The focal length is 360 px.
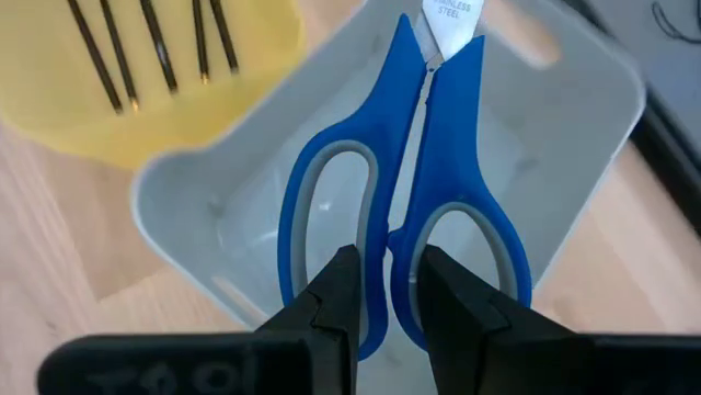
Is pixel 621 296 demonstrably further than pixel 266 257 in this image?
Yes

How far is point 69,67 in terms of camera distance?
21.7cm

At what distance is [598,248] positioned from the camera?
24.7 cm

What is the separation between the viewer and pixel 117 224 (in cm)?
20.0

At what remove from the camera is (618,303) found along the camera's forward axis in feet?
0.777

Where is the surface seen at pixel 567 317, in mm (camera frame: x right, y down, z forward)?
(141, 77, 230)

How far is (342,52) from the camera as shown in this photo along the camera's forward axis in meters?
0.205

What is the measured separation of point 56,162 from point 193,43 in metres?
0.110

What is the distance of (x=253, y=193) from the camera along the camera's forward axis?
21.4cm

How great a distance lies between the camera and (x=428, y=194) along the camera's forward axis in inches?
3.95

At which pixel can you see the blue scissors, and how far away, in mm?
(447, 165), 100 mm

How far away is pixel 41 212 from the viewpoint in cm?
19.5

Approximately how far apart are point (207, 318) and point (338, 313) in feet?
0.515

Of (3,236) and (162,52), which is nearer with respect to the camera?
(3,236)

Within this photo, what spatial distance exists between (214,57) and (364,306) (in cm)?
21.0

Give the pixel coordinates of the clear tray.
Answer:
(570,131)

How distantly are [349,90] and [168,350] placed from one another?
0.224 meters

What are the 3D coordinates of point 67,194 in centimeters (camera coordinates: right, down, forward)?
(-16.2, -0.3, 20.0)
